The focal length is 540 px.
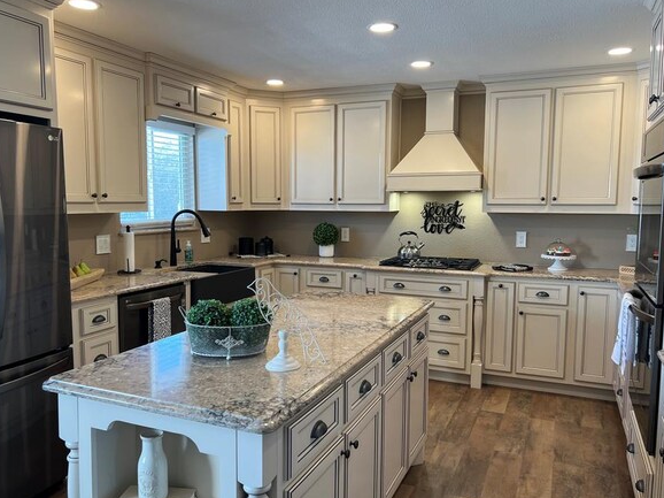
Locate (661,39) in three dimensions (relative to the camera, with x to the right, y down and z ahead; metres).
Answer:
(1.47, -0.94, 2.47)

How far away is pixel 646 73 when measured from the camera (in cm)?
385

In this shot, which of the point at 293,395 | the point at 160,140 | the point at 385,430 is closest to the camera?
the point at 293,395

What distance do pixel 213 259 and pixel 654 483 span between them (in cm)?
372

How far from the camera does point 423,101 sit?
4.82 m

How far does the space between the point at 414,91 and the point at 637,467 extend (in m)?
3.38

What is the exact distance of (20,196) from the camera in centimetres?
231

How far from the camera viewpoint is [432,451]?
312cm

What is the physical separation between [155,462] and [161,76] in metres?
2.98

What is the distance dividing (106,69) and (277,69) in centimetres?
128

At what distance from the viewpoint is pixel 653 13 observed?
277cm

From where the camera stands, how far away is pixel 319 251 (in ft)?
17.0

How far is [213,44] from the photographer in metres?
3.45

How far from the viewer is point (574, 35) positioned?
326 cm

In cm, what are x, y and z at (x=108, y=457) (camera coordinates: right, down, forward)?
(-66, 61, 158)

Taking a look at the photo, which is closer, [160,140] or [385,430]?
[385,430]

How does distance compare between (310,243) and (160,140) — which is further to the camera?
(310,243)

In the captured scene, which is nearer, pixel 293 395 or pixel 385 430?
pixel 293 395

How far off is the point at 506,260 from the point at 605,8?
2263mm

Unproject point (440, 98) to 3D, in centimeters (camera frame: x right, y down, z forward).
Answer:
(90, -125, 453)

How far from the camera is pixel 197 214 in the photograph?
439 centimetres

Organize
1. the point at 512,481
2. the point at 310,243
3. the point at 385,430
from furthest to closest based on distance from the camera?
the point at 310,243, the point at 512,481, the point at 385,430

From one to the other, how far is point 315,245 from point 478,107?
6.39ft
